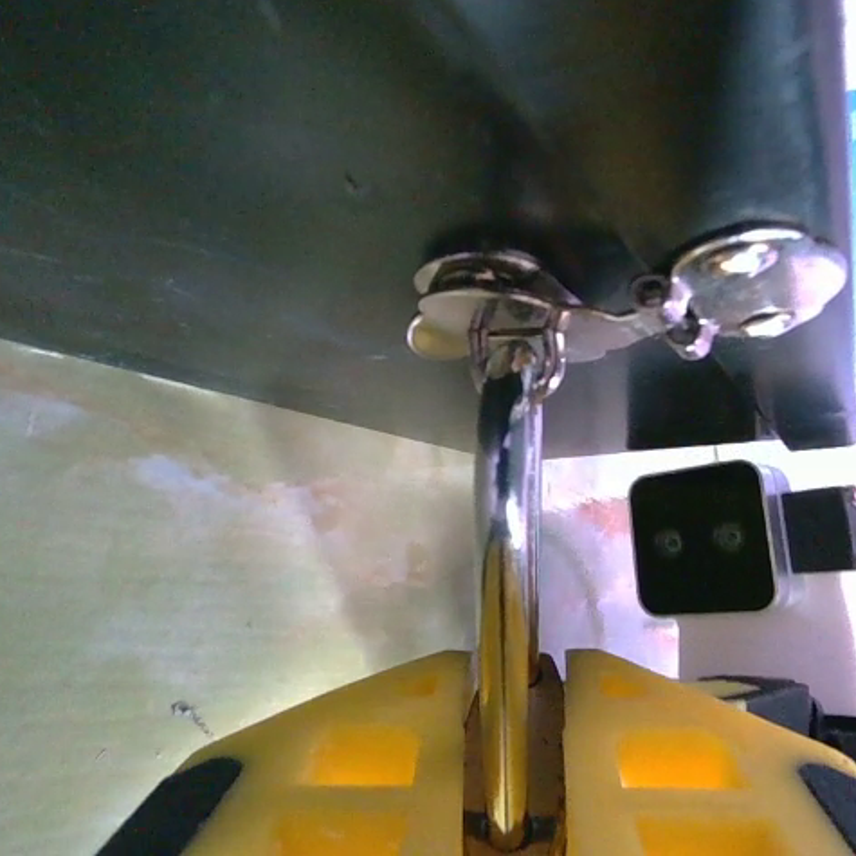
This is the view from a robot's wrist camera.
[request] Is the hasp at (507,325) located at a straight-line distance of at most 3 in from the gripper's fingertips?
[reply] yes
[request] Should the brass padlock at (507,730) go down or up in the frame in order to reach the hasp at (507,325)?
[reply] up
